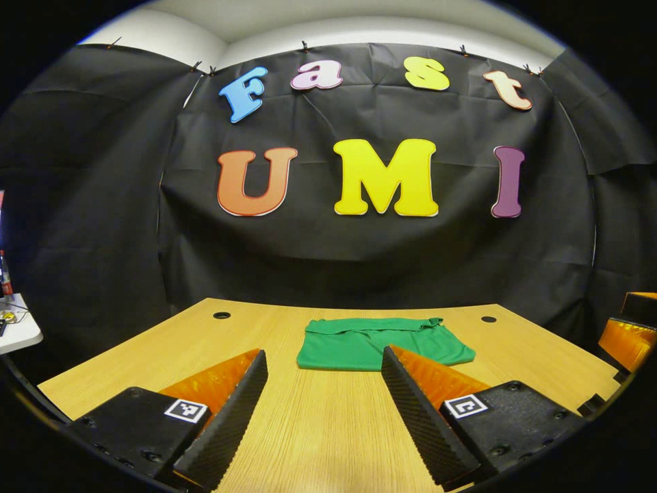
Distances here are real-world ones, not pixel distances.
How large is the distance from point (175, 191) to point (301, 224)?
55.0 cm

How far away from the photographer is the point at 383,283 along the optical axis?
71.8 cm

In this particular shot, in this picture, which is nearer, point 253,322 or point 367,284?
point 253,322

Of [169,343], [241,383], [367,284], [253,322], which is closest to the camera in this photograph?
[241,383]

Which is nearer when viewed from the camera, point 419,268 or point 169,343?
point 169,343

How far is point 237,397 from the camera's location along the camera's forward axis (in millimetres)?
78

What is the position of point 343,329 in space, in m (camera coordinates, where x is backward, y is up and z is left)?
(-0.524, -0.241, -0.039)

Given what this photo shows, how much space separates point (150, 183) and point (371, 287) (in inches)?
38.86

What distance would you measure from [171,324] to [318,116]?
0.938 meters

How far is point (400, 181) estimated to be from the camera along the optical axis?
66.4 centimetres

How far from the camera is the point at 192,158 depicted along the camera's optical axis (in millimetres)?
705

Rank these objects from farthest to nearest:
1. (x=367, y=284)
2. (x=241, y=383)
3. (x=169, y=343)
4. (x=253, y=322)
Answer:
(x=367, y=284), (x=253, y=322), (x=169, y=343), (x=241, y=383)

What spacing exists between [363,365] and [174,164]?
3.355 feet

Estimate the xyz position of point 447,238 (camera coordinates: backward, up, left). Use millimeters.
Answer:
(-665, 32, -404)

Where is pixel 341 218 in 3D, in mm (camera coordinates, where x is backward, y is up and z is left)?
(-713, 106, -42)

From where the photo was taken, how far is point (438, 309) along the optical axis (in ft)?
2.143

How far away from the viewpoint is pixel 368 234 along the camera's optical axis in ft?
2.296

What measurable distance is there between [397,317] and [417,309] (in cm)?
14.6

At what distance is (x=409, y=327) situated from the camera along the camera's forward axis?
51.9 centimetres

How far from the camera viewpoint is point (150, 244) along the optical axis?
2.194 feet

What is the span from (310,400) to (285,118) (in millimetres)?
981

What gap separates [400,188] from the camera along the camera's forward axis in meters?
0.671

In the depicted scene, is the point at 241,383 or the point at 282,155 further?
the point at 282,155
